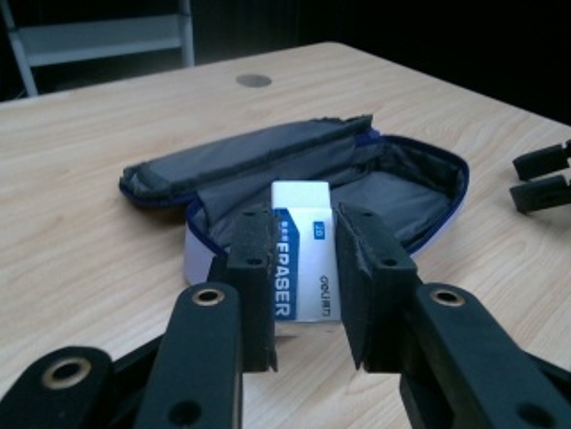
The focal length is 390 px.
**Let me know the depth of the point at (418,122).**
~46.9 cm

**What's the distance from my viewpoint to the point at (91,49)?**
~168.1 cm

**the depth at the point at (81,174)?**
~32.6 cm

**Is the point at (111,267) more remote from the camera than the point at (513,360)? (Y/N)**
Y

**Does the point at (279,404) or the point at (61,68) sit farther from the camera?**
the point at (61,68)

